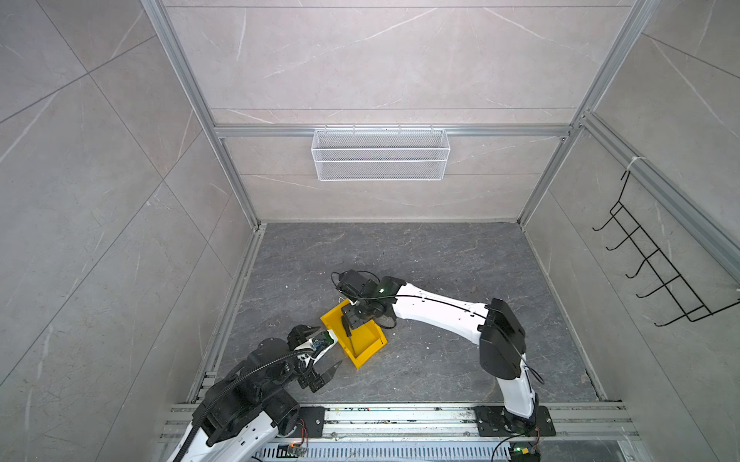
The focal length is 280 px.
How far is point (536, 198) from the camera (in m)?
1.155
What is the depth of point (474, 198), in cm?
118.9
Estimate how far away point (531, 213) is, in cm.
122.2
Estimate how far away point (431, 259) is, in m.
1.109
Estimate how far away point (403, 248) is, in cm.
114.1
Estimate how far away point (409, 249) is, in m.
1.137
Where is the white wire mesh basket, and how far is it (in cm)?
(424, 152), 92.5 cm
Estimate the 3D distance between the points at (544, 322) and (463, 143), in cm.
67.3
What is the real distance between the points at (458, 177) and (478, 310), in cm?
71.7
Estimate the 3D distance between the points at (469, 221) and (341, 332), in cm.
74.2
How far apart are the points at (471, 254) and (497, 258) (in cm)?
10.5
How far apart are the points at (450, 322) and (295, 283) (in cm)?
67.3
